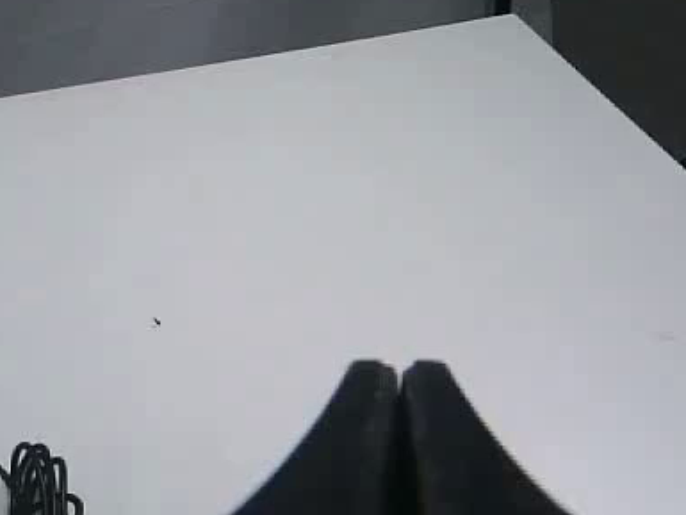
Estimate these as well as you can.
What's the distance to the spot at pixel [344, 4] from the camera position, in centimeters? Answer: About 101.9 cm.
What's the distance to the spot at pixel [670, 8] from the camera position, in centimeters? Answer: About 218.8 cm.
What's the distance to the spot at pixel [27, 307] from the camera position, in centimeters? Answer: About 42.1 cm.
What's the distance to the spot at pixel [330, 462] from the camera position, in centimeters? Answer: About 8.8 cm.
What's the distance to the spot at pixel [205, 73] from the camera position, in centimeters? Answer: About 62.5 cm.
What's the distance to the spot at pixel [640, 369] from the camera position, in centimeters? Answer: About 33.9 cm.
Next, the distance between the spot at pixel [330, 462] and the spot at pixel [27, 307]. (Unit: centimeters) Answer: About 36.4 cm.
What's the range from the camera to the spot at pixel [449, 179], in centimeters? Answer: About 47.0 cm.
